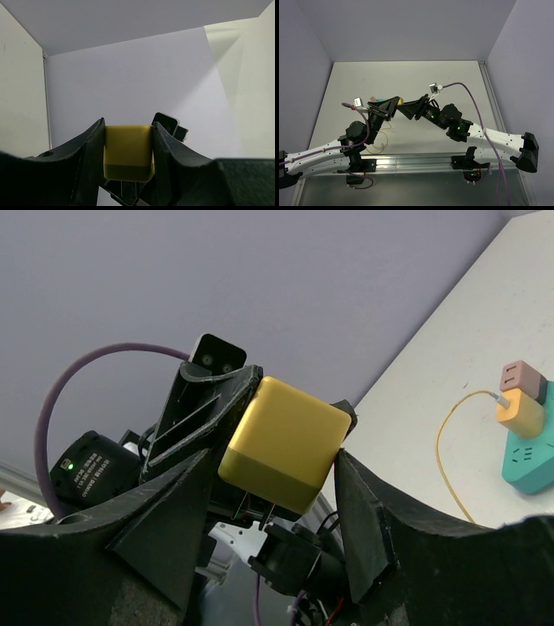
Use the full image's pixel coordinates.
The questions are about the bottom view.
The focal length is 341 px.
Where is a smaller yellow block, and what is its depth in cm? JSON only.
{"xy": [520, 414], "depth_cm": 37.2}
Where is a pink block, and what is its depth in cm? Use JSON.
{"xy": [522, 375], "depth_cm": 39.2}
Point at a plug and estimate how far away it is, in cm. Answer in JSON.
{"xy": [285, 444], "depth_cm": 12.9}
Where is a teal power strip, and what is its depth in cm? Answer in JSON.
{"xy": [533, 466], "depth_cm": 36.7}
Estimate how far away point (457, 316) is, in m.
0.675
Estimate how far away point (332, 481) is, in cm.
68.5
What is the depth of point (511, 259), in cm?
64.4
